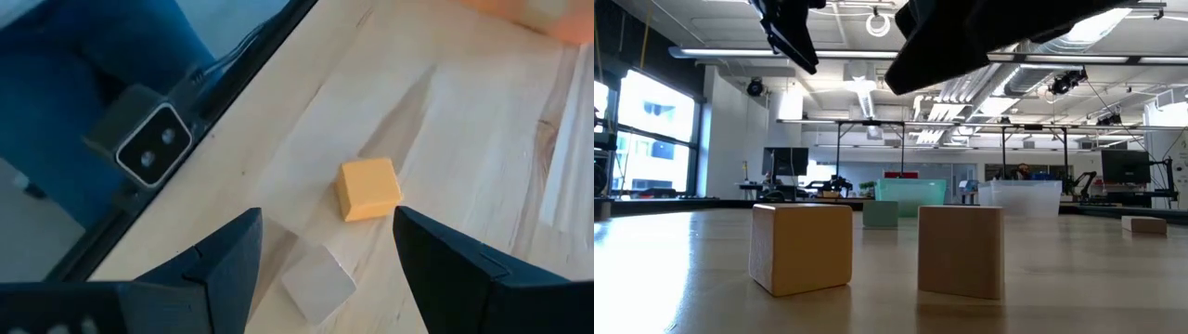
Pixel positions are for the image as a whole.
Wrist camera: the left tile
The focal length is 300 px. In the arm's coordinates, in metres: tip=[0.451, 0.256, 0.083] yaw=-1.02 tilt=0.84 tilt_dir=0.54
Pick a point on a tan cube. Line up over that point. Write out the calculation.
Tan cube: pixel (317, 280)
Where the gripper would land: (322, 250)
Gap right in the image ≈ -0.002 m
Gap up in the image ≈ -0.015 m
Image right, in the arm's axes = (cos(yaw), sin(yaw)) = (cos(-1.02), sin(-1.02)) = (0.523, -0.852)
Image up, in the arm's axes = (-sin(yaw), cos(yaw)) = (0.852, 0.523)
Move = gap right × image right + gap up × image up = -0.002 × (0.523, -0.852) + (-0.015) × (0.852, 0.523) = (-0.014, -0.006) m
Goal = tip + move = (0.451, 0.256) + (-0.014, -0.006) = (0.437, 0.250) m
Distance to move = √((-0.014)² + (-0.006)²) = 0.015 m
Lined up before the move (within 0.02 m)? 0.015 < 0.02, so yes
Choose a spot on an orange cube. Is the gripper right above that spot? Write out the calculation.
Orange cube: pixel (368, 188)
Where the gripper would land: (322, 250)
Gap right in the image ≈ 0.028 m
Gap up in the image ≈ 0.036 m
Image right, in the arm's axes = (cos(yaw), sin(yaw)) = (cos(-1.02), sin(-1.02)) = (0.523, -0.852)
Image up, in the arm's axes = (-sin(yaw), cos(yaw)) = (0.852, 0.523)
Move = gap right × image right + gap up × image up = 0.028 × (0.523, -0.852) + 0.036 × (0.852, 0.523) = (0.045, -0.005) m
Goal = tip + move = (0.451, 0.256) + (0.045, -0.005) = (0.496, 0.251) m
Distance to move = √(0.045² + (-0.005)²) = 0.045 m
Lined up (within 0.02 m)? 0.045 ≥ 0.02, so no
